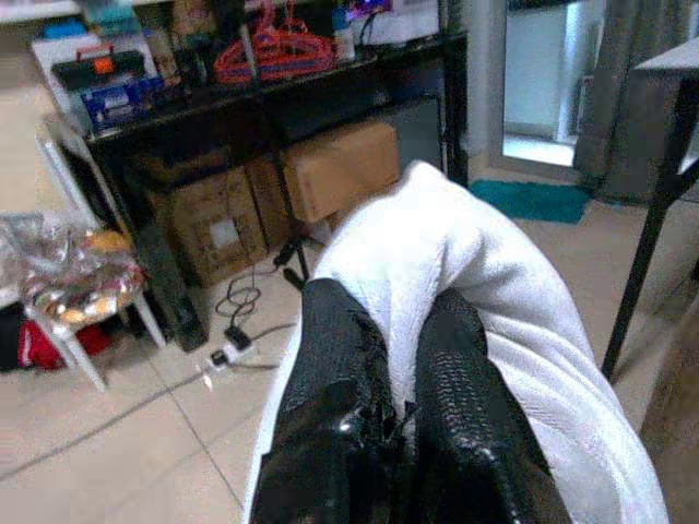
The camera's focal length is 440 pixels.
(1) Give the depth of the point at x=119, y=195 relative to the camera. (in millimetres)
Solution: 1106
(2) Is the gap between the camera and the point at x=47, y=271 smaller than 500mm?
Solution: No.
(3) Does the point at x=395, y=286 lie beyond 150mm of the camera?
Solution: No.
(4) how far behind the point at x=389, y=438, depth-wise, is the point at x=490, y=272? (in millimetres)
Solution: 39
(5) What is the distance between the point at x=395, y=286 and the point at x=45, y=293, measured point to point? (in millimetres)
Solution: 1302
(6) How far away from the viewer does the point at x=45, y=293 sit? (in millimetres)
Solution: 1115
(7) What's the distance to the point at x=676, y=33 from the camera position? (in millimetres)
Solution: 1232
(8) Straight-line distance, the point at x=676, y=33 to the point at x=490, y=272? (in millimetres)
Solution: 1560
